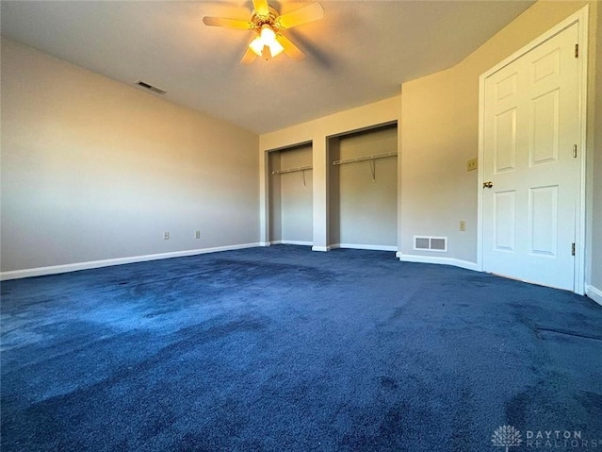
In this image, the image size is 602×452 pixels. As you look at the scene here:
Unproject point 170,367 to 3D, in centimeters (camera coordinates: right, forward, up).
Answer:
(-55, 107, -60)

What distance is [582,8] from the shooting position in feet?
6.18

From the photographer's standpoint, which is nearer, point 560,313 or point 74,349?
point 74,349

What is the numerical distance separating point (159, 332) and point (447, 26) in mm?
3627

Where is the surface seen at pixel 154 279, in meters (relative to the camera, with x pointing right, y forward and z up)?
(-1.53, 2.67, -0.56)

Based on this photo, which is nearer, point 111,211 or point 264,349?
point 264,349

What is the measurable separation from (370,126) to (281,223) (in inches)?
124

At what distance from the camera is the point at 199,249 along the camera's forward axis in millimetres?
4677

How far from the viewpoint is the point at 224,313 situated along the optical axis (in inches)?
66.3

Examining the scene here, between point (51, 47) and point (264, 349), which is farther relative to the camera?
point (51, 47)

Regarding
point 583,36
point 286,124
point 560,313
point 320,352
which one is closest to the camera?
point 320,352

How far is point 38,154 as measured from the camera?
294cm

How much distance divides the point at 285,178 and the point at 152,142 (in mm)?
3168

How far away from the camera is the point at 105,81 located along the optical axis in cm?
345

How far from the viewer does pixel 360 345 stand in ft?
4.03

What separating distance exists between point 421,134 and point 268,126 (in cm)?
315

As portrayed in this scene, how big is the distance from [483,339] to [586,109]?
197 centimetres

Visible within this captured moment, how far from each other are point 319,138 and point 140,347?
4659 millimetres

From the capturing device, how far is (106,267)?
11.1ft

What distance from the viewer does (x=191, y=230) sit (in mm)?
4560

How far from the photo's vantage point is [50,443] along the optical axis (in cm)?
71

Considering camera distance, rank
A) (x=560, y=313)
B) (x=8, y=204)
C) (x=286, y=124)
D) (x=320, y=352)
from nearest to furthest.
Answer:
1. (x=320, y=352)
2. (x=560, y=313)
3. (x=8, y=204)
4. (x=286, y=124)

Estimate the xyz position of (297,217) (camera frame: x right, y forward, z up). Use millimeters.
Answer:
(-88, 6289, 211)
